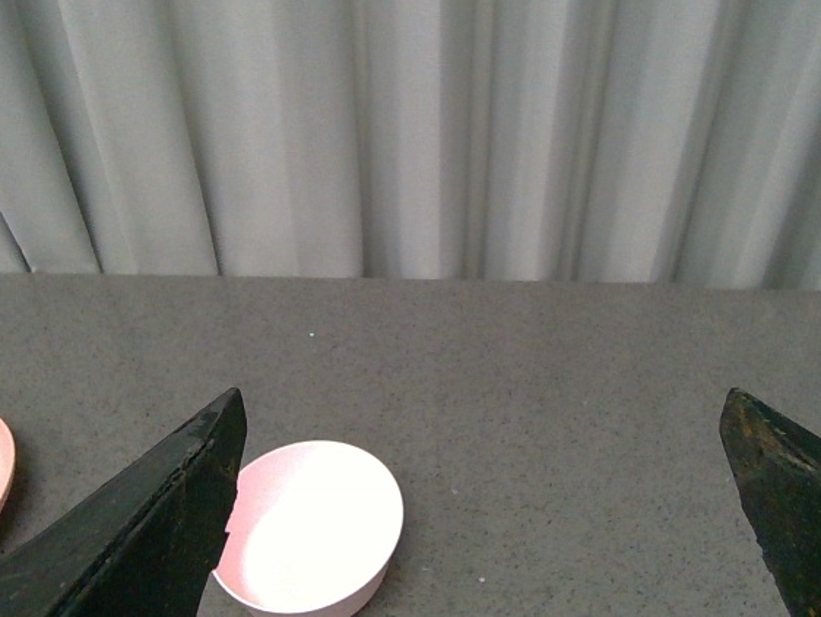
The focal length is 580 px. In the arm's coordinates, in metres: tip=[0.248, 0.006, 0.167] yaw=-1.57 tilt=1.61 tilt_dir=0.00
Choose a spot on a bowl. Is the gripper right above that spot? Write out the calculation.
Bowl: pixel (310, 527)
Going straight down, the gripper lands: below the image
Error right in the image ≈ -0.096 m
Error up in the image ≈ 0.206 m
Image right, in the arm's axes = (cos(yaw), sin(yaw)) = (cos(-1.57), sin(-1.57)) = (0.001, -1.000)
Image up, in the arm's axes = (-sin(yaw), cos(yaw)) = (1.000, 0.001)
Move = error right × image right + error up × image up = -0.096 × (0.001, -1.000) + 0.206 × (1.000, 0.001) = (0.206, 0.096) m
New position = tip + move = (0.248, 0.006) + (0.206, 0.096) = (0.454, 0.102) m
Length of the move = √(0.206² + 0.096²) = 0.227 m
Lined up (within 0.02 m)? 0.227 ≥ 0.02, so no
